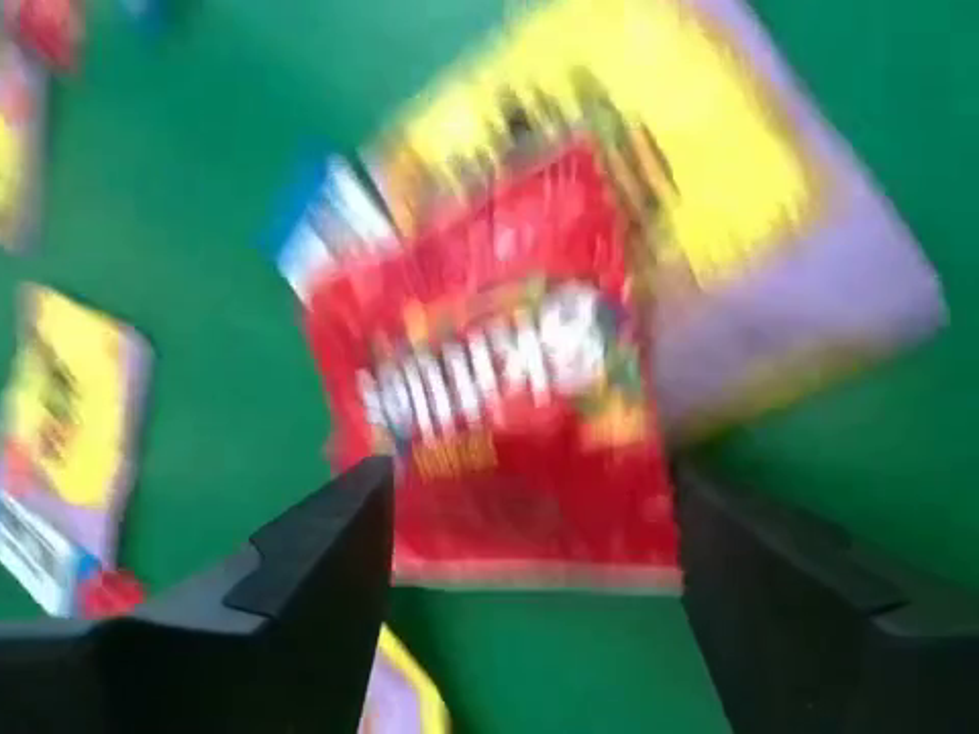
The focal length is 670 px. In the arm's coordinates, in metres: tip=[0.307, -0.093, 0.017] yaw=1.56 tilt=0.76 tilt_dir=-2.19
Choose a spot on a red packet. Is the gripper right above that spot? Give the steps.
Red packet: pixel (494, 398)
Going straight down, the gripper lands at: (558, 479)
Error right in the image: about -0.011 m
Error up in the image: about 0.014 m
Image right, in the arm's axes = (cos(yaw), sin(yaw)) = (cos(1.56), sin(1.56)) = (0.011, 1.000)
Image up, in the arm's axes = (-sin(yaw), cos(yaw)) = (-1.000, 0.011)
Move = error right * image right + error up * image up = -0.011 * (0.011, 1.000) + 0.014 * (-1.000, 0.011) = (-0.014, -0.011) m
Goal = tip + move = (0.307, -0.093) + (-0.014, -0.011) = (0.293, -0.104) m
Distance to move = sqrt((-0.014)^2 + (-0.011)^2) = 0.018 m
Lined up (within 0.02 m)? 0.018 < 0.02, so yes
